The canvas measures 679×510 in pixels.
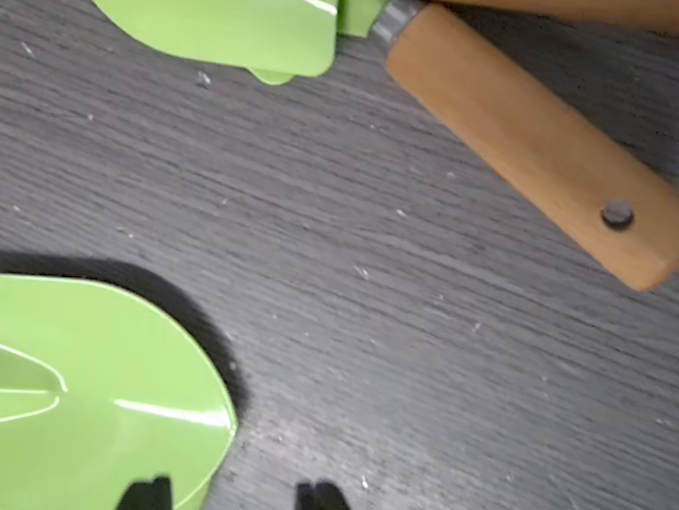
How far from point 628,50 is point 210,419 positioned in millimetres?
154

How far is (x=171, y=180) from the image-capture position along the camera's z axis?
0.216 meters

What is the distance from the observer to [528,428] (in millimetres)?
217

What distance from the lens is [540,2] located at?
17.2cm

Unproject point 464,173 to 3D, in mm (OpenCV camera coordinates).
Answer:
(34, -23, 204)

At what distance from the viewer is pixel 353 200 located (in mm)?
210

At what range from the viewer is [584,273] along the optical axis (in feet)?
0.676

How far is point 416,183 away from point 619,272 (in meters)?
0.057

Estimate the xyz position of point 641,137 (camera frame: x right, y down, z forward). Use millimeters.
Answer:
(78, -31, 196)

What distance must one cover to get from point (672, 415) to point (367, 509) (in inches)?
3.43

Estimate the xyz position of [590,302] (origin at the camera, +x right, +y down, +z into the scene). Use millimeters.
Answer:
(66, 10, 208)

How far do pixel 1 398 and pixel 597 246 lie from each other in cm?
18.4

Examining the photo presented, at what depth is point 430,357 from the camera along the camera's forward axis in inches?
8.54

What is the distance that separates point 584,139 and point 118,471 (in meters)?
0.163

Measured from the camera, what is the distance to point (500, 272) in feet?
0.686

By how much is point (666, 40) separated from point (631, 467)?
0.107 meters

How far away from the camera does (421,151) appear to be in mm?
204

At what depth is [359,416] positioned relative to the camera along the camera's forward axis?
0.223 meters
